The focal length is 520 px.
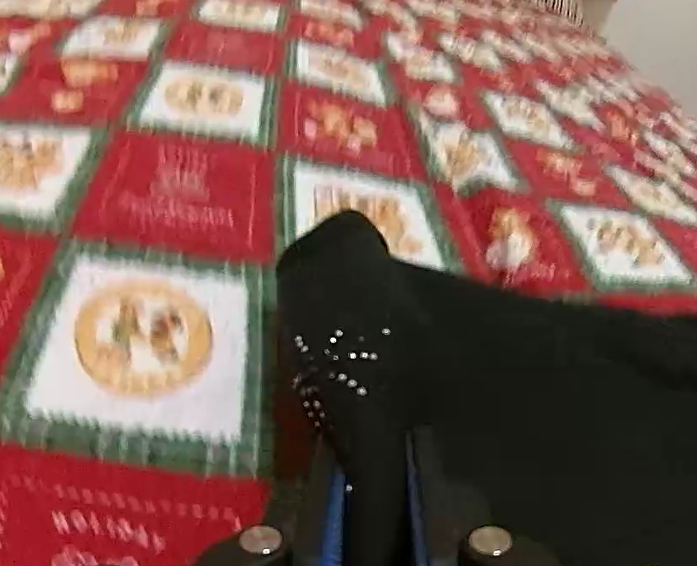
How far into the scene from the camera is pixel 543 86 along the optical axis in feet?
1.819

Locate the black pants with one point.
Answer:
[601,432]

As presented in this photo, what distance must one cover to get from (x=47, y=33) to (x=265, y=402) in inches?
14.79

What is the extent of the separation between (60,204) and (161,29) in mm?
235

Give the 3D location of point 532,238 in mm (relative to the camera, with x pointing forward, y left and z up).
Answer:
(283, -105, 26)

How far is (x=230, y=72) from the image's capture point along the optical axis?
0.340 meters

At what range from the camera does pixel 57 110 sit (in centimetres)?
26.6

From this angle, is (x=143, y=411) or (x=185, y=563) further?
(x=143, y=411)

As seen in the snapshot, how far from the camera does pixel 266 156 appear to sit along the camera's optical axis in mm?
281

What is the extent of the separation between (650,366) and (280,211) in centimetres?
17.9

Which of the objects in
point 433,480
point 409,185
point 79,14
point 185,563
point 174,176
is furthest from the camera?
point 79,14

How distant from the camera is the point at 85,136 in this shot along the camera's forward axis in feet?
0.832

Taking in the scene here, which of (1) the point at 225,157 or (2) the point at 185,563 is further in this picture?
(1) the point at 225,157

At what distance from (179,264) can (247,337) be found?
1.82 inches

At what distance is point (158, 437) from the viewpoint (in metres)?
0.151

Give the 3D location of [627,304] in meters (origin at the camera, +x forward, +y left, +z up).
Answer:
(0.247, -0.147, -0.010)

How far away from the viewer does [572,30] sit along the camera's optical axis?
1124 millimetres

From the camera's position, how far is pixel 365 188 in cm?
28.6
